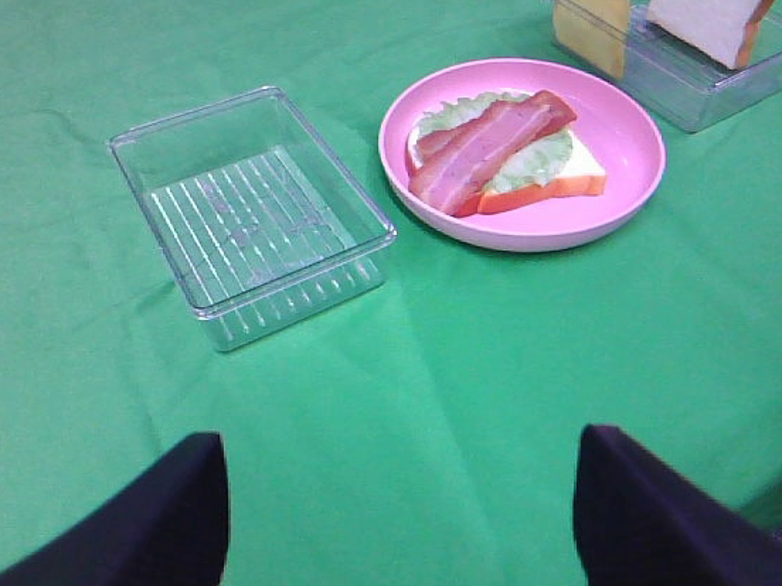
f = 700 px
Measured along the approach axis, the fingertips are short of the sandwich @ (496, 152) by 16.2 inches.
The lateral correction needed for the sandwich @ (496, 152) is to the right.
